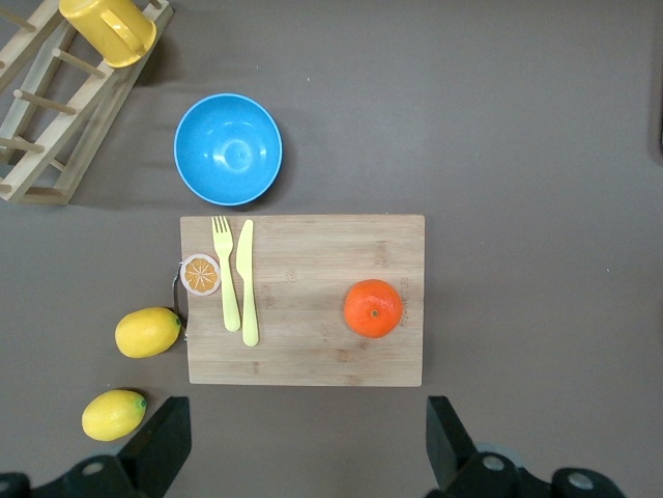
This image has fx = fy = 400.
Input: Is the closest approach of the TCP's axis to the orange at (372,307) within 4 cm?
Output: no
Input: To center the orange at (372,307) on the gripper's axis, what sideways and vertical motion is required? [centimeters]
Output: Go 5.5 cm right and 3.2 cm down.
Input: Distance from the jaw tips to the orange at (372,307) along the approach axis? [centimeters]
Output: It's 32.2 cm.
